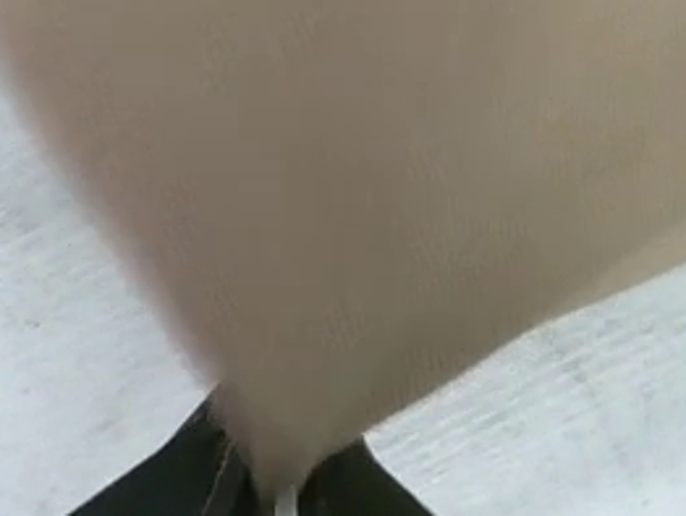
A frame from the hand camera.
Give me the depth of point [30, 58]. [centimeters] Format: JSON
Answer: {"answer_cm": 15.8}
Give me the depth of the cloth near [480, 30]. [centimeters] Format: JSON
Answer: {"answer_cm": 16.8}
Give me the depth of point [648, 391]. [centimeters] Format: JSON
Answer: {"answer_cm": 22.5}
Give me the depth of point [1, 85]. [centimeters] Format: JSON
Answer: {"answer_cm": 16.0}
